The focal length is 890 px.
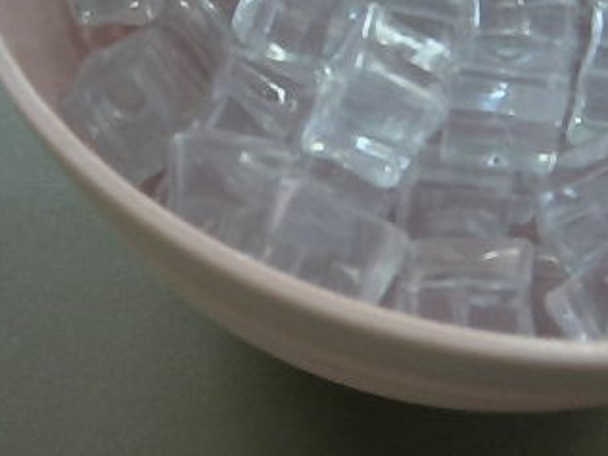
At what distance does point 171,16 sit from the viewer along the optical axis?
176 millimetres

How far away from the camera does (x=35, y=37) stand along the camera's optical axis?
16.0 cm

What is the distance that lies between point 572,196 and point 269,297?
7.5 cm

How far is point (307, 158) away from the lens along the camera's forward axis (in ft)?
0.501

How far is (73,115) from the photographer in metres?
0.161

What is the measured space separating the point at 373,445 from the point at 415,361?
0.315 feet

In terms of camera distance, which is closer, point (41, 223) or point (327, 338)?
point (327, 338)

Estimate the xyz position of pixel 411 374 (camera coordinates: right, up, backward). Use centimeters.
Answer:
(1.4, -1.9, -11.7)

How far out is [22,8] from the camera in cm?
15.9

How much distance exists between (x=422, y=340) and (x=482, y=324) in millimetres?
40

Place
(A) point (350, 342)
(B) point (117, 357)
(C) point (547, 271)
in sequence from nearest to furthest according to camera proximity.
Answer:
(A) point (350, 342)
(C) point (547, 271)
(B) point (117, 357)

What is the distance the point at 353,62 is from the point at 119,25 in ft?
0.157

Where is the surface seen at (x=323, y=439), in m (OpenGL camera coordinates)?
(0.004, -0.047, -0.201)

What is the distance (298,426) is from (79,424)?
1.91 inches

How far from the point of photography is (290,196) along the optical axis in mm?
147

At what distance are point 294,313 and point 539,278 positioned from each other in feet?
0.198

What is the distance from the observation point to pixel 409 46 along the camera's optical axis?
0.172m

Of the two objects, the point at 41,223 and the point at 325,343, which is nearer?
the point at 325,343

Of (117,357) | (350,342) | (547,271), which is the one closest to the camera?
(350,342)

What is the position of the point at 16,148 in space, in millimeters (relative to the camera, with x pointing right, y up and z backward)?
(-77, 21, -238)

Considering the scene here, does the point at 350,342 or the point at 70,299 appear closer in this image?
the point at 350,342

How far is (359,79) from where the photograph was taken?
165mm

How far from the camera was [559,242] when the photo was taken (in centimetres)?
15.2
